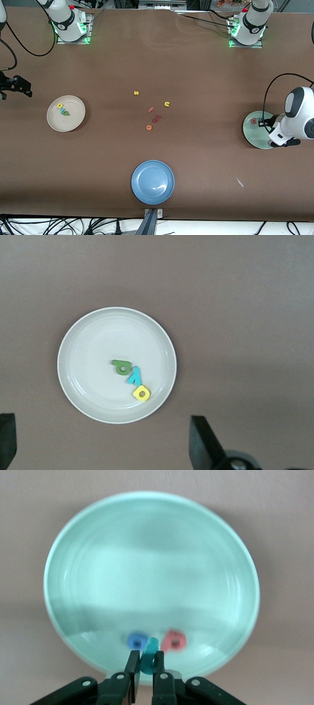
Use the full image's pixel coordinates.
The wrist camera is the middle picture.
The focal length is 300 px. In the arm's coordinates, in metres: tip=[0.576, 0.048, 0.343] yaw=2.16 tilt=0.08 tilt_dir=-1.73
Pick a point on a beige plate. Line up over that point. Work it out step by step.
Beige plate: at (81, 360)
Spot straight below the gripper: (129, 338)
Offset right in the picture ≈ -0.082 m
Offset up in the picture ≈ -0.038 m
Picture right, in the arm's axes = (cos(yaw), sin(yaw)) = (cos(2.16), sin(2.16)) = (-0.556, 0.831)
Picture up, in the arm's axes = (-sin(yaw), cos(yaw)) = (-0.831, -0.556)
Move = offset right · picture right + offset up · picture up = -0.082 · (-0.556, 0.831) + (-0.038) · (-0.831, -0.556) = (0.077, -0.047) m
New position = tip + move = (0.576, 0.048) + (0.077, -0.047) = (0.653, 0.001) m
Distance to move = √(0.077² + (-0.047)²) = 0.090 m
Lined up to begin with (within 0.02 m)? 0.090 ≥ 0.02, so no
